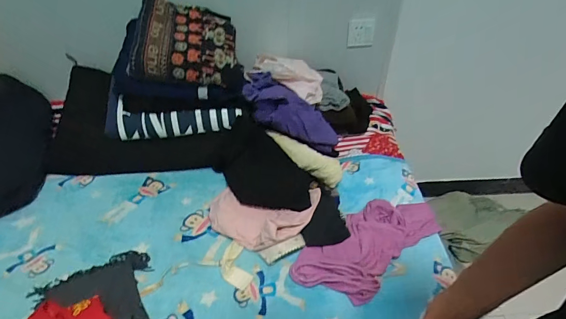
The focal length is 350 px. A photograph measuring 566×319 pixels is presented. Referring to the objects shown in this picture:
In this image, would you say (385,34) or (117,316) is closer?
(117,316)

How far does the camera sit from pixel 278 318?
74.1 centimetres

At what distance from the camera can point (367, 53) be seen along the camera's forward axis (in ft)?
4.095

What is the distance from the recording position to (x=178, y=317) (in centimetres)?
75.1

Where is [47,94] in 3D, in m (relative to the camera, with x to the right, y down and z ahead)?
(-0.943, -0.260, 1.397)

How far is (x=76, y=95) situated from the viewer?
1.180m

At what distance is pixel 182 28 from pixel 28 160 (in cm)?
64.4

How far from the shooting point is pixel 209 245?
886mm

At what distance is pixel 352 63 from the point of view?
48.96 inches

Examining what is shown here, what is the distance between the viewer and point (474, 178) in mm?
1683

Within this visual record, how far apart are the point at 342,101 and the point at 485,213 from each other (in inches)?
41.91

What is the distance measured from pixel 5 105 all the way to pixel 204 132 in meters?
0.602

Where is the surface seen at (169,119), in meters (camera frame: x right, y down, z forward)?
(-0.331, -0.116, 1.024)

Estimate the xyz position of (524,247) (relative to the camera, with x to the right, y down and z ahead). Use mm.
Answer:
(314, 114, 454)

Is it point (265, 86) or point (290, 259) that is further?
point (265, 86)

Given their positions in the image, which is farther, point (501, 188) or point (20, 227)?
point (501, 188)

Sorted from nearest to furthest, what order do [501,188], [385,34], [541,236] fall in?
[541,236] → [385,34] → [501,188]

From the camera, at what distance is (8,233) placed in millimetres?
924

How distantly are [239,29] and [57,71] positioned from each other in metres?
0.739

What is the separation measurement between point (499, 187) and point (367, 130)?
932 millimetres

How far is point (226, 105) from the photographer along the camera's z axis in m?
1.021

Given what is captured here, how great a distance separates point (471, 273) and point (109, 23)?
4.118ft

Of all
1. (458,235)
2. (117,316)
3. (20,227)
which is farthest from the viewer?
(458,235)
